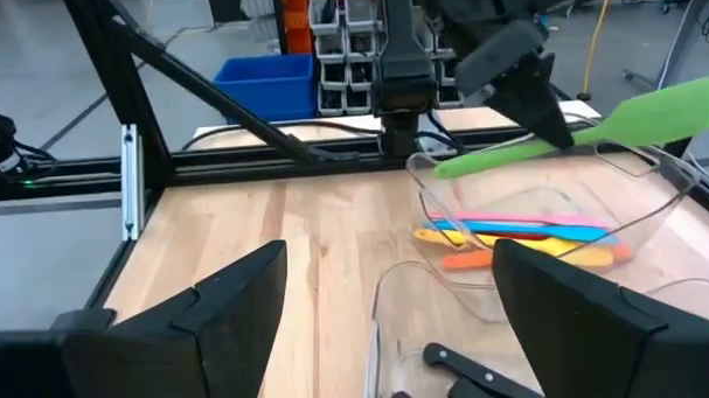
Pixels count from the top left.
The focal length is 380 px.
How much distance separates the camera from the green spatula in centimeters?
Estimated at 28.0 cm.
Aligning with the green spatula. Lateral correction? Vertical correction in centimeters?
Correction is 22.3 cm to the right and 0.8 cm up.
